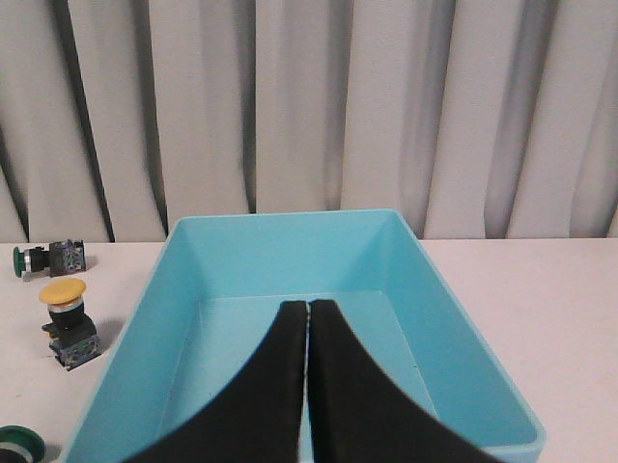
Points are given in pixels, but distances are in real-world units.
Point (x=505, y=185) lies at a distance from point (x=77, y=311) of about 55.4 centimeters.
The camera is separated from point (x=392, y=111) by 59.6 centimeters.
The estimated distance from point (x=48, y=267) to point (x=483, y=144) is 57.5 centimeters.
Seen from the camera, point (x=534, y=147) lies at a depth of 61.8 centimeters.
